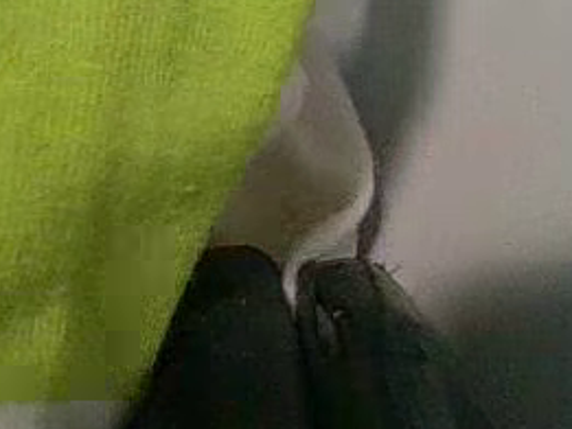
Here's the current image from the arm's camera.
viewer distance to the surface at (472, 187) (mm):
96
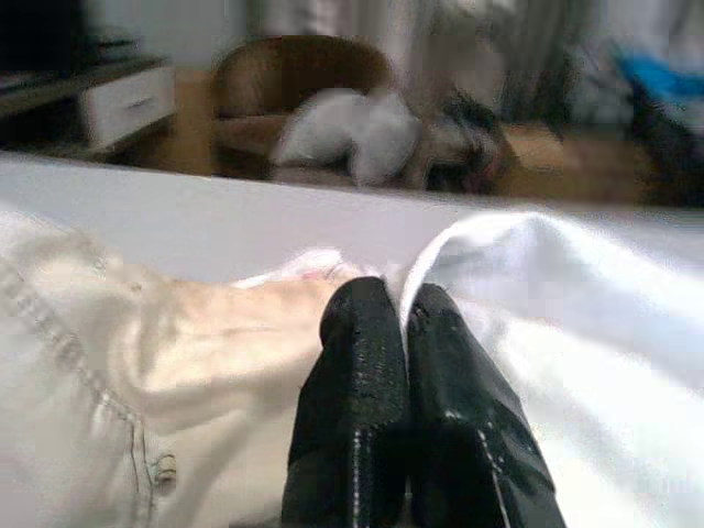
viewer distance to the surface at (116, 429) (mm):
170
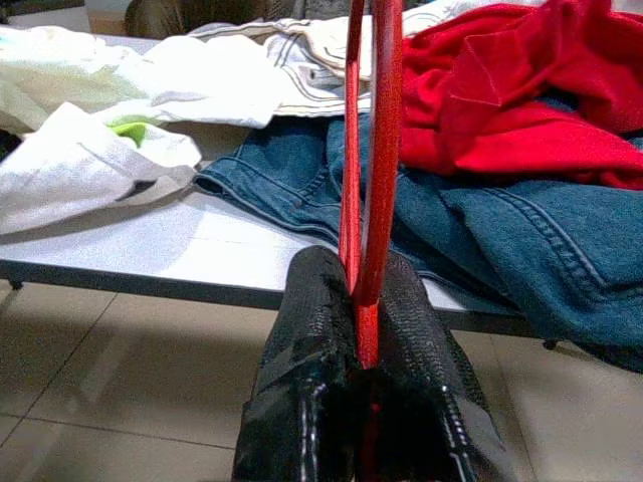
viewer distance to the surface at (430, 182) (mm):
238
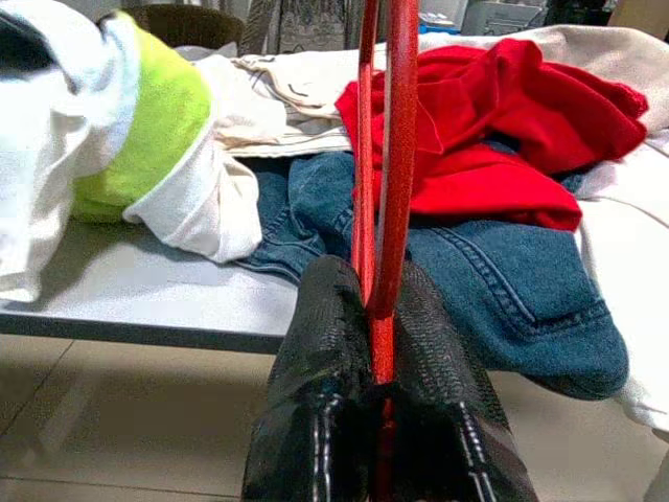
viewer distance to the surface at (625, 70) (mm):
364
